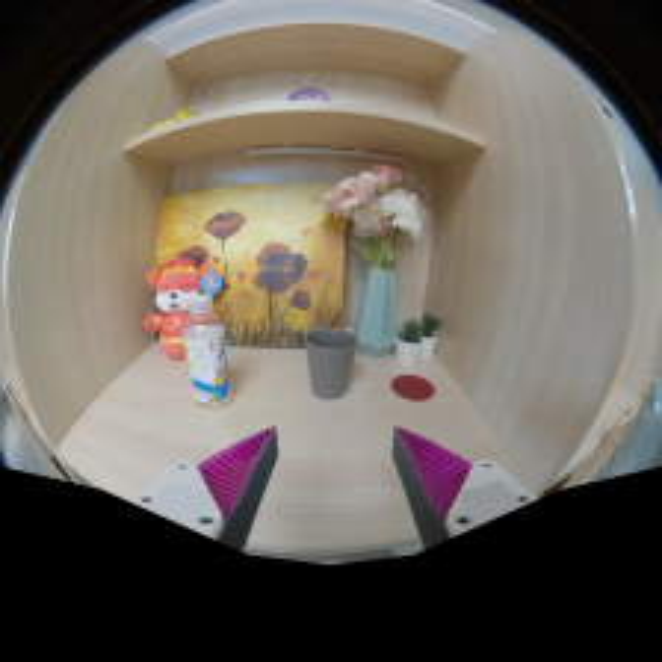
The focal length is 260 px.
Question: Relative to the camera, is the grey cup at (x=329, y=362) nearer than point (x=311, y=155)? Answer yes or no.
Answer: yes

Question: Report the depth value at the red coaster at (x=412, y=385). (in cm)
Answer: 48.8 centimetres

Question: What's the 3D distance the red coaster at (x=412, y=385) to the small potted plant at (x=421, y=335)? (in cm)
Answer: 12.5 centimetres

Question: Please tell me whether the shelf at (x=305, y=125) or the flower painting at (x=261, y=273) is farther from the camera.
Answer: the flower painting

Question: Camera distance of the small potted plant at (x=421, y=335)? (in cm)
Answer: 55.5 centimetres

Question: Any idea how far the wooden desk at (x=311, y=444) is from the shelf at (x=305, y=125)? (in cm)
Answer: 56.3 centimetres

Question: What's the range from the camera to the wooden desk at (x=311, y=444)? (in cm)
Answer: 33.7 centimetres

